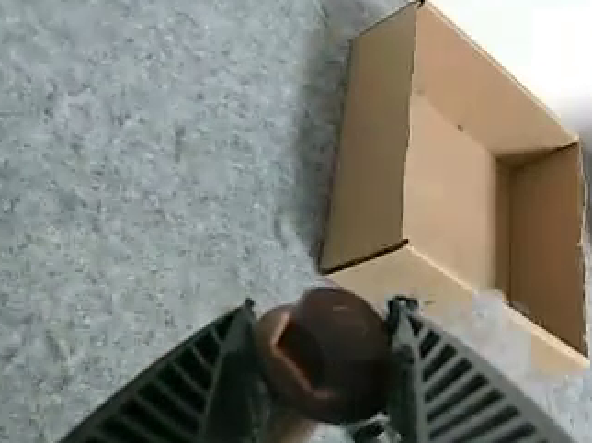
### depth of the spot at pixel column 335, row 192
I need it in centimeters. A rough figure will do. Tell me briefly.
That's 41 cm.

### How far does the camera sit from the spot at pixel column 265, row 195? I need it in centimeters. A rough figure will do. Tell me briefly.
Roughly 38 cm from the viewpoint.

### how about the spot at pixel column 239, row 149, is it farther than 20 cm from the camera
True or false?
True.

### How much farther from the viewer is the spot at pixel column 445, row 298 than the spot at pixel column 346, row 331? I need it in centimeters. A rough figure will do. Tell me briefly.
27 cm behind.

### The spot at pixel column 432, row 315 is how far from the camera? I need it in centimeters. A rough figure will do. Tell me briefly.
Maybe 40 cm.

### Distance of the spot at pixel column 265, row 195 relative to the spot at pixel column 432, row 315? I need it in centimeters. A rough figure will do. Tell me briefly.
Straight line: 10 cm.

### Estimate the true distance between the spot at pixel column 335, row 192 and the spot at pixel column 445, row 298. I need it in centimeters. A rough figure will do. Tell me briefly.
It comes to 7 cm.

